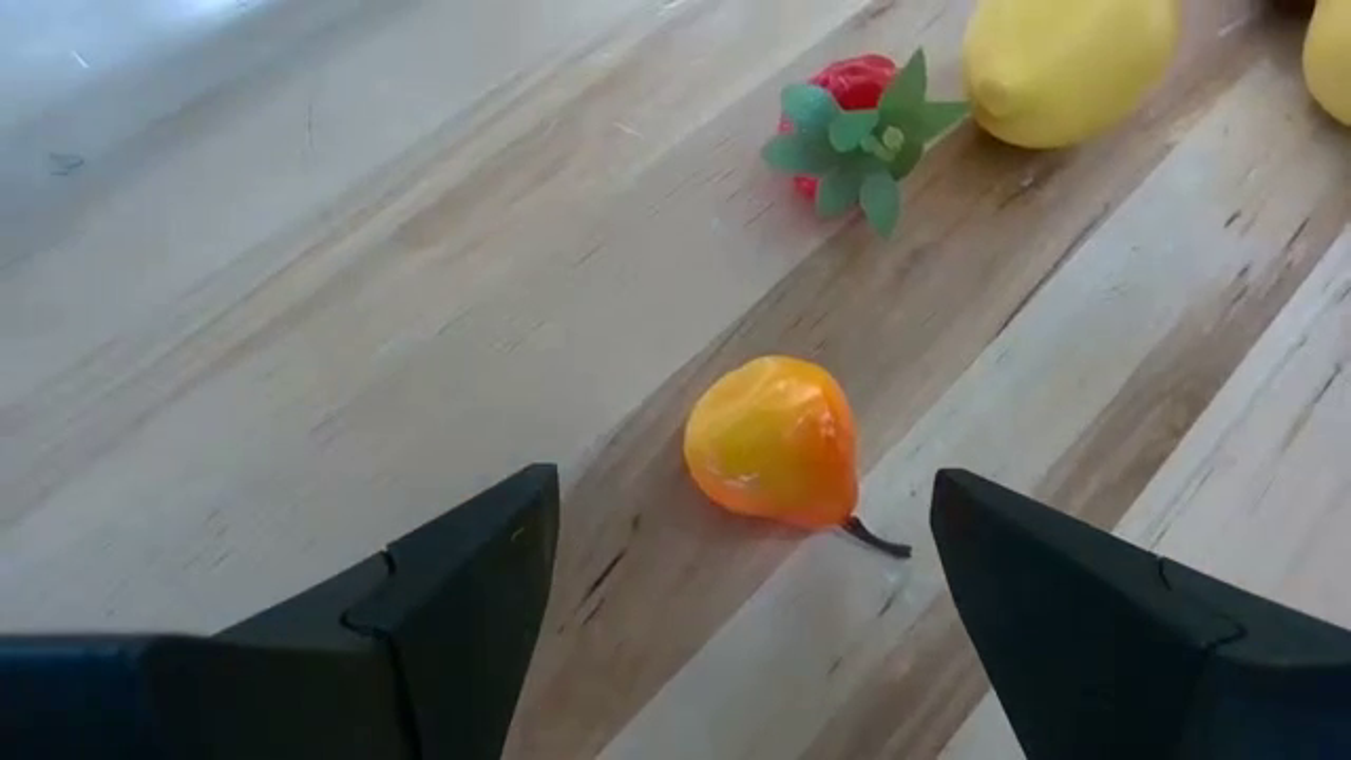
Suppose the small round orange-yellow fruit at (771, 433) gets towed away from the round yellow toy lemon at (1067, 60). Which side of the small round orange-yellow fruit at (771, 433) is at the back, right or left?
Right
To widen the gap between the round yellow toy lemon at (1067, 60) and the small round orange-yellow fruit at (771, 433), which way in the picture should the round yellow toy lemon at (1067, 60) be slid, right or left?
Right
